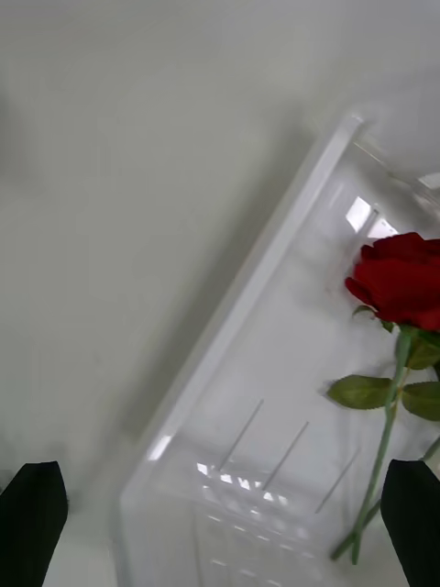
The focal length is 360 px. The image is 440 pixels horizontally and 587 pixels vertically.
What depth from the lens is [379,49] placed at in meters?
0.267

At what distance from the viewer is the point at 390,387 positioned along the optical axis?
30.1cm

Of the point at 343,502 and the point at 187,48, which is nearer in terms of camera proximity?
the point at 187,48

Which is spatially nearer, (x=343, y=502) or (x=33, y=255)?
(x=33, y=255)

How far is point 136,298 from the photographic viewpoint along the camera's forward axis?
0.905 ft

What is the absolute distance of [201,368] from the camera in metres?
0.255

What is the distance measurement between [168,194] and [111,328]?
11.0 centimetres

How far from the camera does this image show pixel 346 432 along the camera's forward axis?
317 millimetres

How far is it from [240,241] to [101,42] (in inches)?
6.53

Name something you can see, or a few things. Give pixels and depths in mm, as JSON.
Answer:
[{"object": "red flower", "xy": [403, 275], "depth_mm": 234}]

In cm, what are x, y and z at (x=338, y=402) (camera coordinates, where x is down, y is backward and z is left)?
(9.1, -30.5, -10.5)

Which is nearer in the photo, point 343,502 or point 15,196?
point 15,196

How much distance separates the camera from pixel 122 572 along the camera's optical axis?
22.8 centimetres

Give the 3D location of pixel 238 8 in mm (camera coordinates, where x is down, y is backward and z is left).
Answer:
(-200, -249, -16)

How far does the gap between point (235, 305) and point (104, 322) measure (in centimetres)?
10.3

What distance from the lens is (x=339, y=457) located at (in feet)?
1.051

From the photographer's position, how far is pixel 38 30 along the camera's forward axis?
0.234 m

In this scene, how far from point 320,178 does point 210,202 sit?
0.080 m
